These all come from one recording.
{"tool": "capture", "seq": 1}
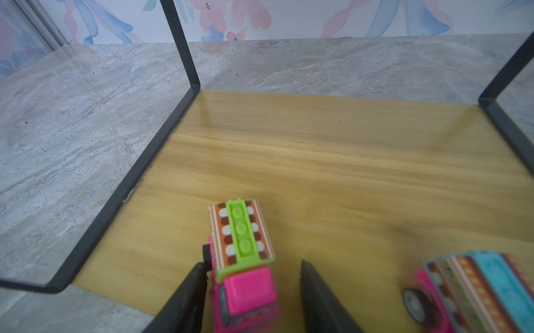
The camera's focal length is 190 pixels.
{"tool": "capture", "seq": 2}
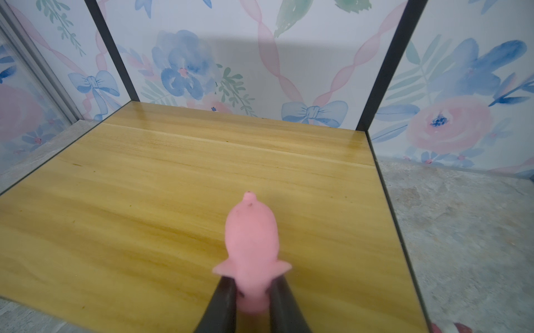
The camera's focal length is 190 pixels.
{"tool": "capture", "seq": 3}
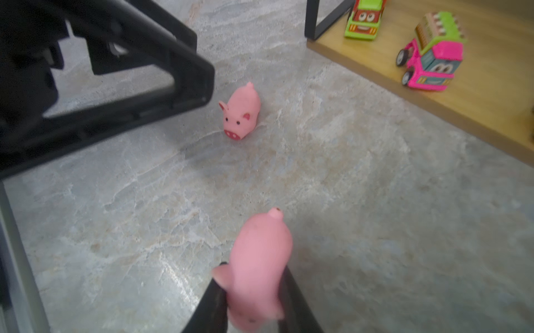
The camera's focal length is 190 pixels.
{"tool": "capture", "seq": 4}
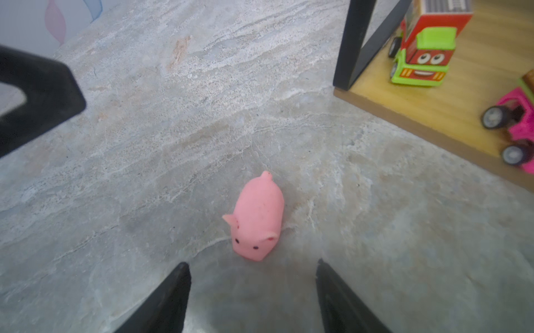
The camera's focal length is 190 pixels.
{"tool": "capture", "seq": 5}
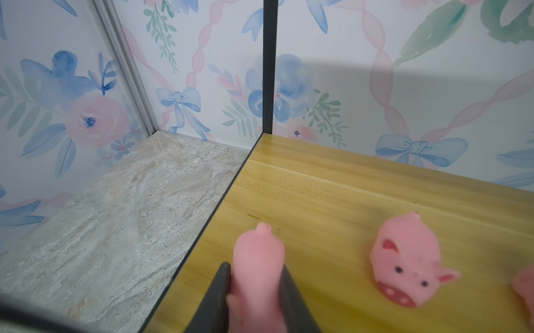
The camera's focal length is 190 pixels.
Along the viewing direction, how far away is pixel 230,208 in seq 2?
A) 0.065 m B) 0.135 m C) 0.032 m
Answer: B)
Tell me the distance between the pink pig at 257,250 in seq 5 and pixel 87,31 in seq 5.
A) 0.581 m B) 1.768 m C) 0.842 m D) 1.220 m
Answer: A)
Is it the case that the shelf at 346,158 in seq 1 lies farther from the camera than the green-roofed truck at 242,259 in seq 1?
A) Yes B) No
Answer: A)
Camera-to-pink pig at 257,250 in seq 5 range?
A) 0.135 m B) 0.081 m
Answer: B)
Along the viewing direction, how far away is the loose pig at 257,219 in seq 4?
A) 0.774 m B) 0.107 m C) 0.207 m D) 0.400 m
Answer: B)
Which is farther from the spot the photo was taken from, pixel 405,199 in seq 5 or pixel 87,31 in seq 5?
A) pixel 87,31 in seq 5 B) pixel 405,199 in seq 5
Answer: A)
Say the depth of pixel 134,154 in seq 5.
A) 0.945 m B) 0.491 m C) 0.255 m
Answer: B)
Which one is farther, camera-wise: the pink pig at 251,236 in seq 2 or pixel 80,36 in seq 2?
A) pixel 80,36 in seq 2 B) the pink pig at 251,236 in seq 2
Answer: A)
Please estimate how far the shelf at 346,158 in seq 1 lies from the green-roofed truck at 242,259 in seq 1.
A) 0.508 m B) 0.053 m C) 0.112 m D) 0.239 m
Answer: C)
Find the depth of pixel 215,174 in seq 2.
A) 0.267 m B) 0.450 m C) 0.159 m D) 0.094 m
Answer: C)
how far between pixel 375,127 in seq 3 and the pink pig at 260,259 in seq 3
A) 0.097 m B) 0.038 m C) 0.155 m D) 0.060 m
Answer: C)
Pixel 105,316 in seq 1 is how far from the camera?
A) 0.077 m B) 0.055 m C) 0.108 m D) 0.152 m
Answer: C)
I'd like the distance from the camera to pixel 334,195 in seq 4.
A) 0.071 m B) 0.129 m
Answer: B)
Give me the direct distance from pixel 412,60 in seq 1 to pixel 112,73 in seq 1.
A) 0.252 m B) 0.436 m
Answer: B)
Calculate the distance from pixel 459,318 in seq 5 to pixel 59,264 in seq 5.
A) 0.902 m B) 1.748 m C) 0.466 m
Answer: C)
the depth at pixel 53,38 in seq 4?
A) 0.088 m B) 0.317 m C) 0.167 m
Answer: B)
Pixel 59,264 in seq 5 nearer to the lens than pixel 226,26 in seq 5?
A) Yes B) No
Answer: A)
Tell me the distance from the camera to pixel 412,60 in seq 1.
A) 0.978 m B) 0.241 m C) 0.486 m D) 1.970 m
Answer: B)
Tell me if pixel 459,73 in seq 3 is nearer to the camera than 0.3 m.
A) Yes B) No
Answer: A)
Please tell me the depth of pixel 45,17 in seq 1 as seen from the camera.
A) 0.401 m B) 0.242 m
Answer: A)
